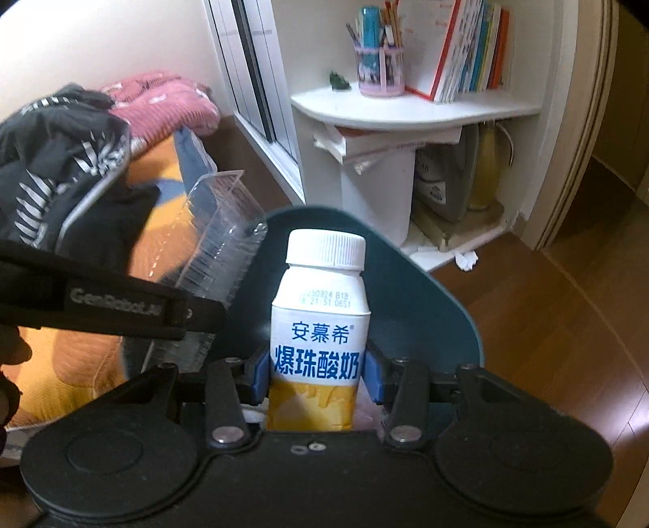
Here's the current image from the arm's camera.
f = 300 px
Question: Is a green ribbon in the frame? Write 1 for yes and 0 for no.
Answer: 0

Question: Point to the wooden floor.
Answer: (548, 325)

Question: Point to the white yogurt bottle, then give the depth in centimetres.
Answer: (321, 317), 11 centimeters

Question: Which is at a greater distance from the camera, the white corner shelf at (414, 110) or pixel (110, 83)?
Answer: Looks like pixel (110, 83).

